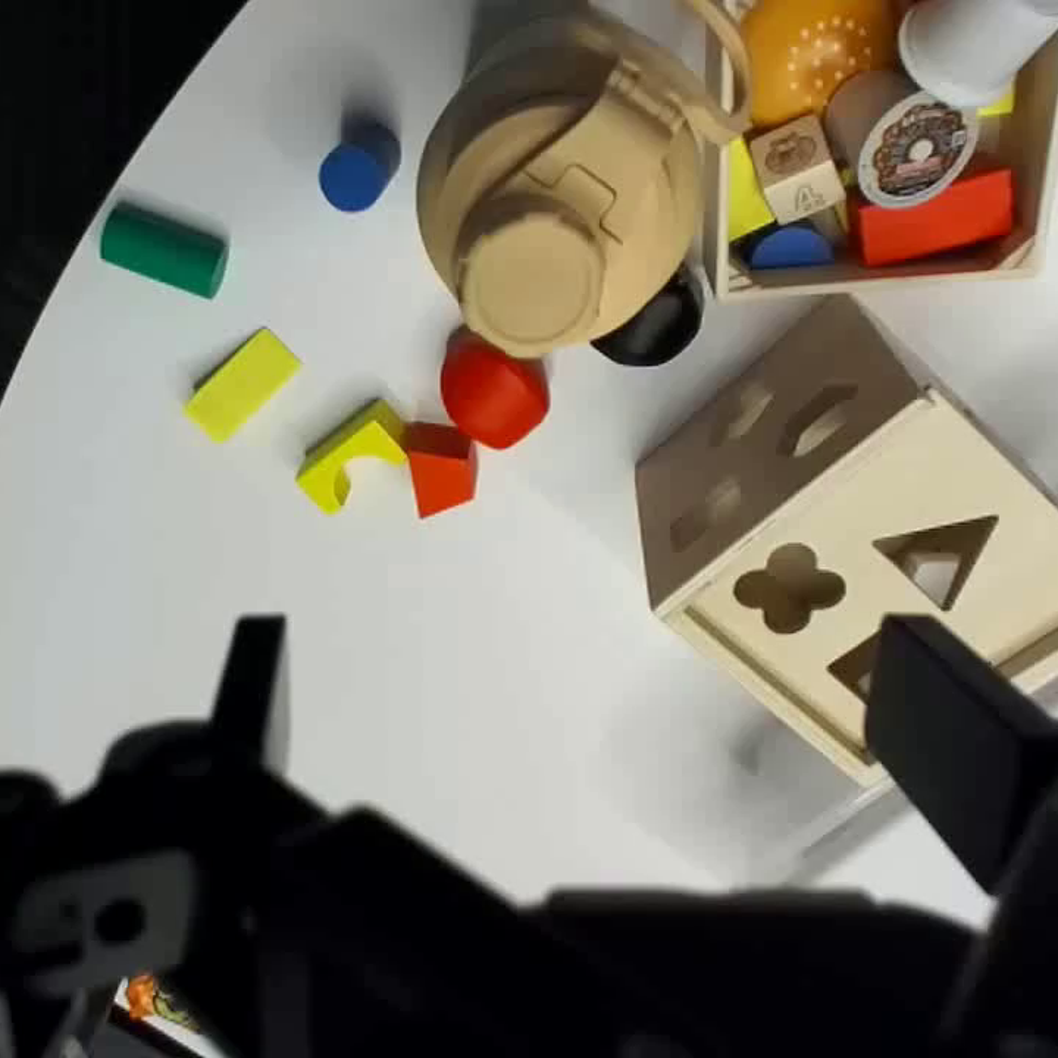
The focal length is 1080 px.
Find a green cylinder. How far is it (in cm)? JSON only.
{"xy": [159, 247], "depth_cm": 54.8}
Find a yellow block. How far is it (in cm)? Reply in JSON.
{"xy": [243, 384], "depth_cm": 59.0}
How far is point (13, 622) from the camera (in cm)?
71.5
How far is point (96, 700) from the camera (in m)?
0.739
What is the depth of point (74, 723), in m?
0.753
